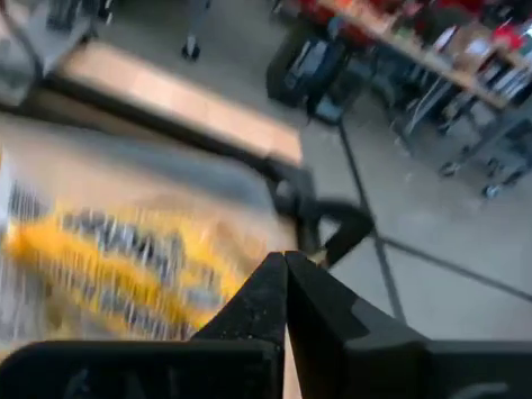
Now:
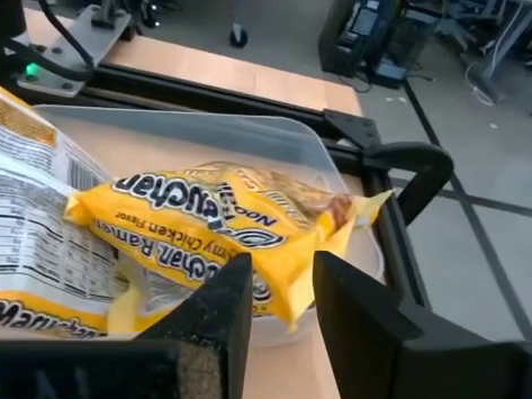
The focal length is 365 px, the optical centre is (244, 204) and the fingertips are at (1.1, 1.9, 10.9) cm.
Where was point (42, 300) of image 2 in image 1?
out of view
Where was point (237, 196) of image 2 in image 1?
[187, 251]
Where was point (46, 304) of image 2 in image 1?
out of view
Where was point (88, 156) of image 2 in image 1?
[31, 180]
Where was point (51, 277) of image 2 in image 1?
out of view
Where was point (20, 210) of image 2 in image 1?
out of view
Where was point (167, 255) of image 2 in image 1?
[109, 300]
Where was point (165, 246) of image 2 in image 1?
[108, 291]
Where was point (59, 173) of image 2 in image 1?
out of view
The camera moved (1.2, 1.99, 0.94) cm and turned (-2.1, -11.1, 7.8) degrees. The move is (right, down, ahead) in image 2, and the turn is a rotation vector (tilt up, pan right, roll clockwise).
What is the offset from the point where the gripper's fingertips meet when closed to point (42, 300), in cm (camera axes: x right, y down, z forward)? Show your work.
In image 1: out of view, so can't triangulate
Depth: about 14.2 cm
Right of the camera: about -8.0 cm
Down from the camera: about 3.8 cm
Offset = (right, down, depth) - fingertips = (-8.0, 3.8, 14.2) - (1.1, 1.9, 10.9) = (-9.1, 1.9, 3.3) cm
Between the fingers? no
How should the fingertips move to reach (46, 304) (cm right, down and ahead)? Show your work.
In image 1: out of view, so can't triangulate
Depth: about 14.4 cm
Right of the camera = (x - centre x) * depth / focal length = (46 - 244) * 14.4 / 365 = -7.8 cm
Down from the camera = (y - centre y) * depth / focal length = (304 - 204) * 14.4 / 365 = 3.9 cm
Offset = (right, down, depth) - fingertips = (-7.8, 3.9, 14.4) - (1.1, 1.9, 10.9) = (-8.9, 2.0, 3.5) cm
Between the fingers? no
